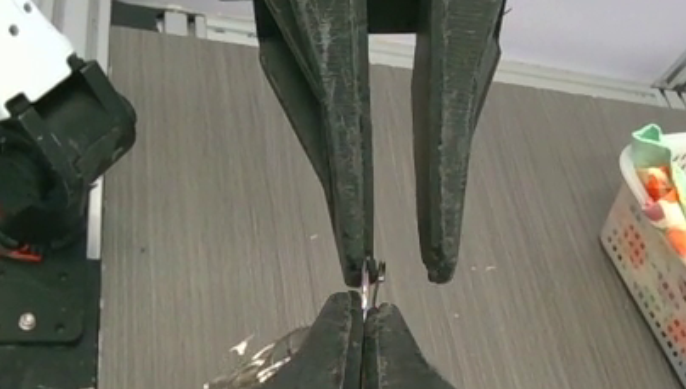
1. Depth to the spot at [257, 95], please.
0.696 m
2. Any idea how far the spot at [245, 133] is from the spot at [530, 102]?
0.340 m
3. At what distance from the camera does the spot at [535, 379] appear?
0.606 m
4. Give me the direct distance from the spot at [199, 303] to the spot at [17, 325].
0.125 m
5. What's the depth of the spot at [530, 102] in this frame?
0.822 m
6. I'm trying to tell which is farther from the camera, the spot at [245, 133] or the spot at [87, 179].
the spot at [245, 133]
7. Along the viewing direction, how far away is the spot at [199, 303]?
0.555 m
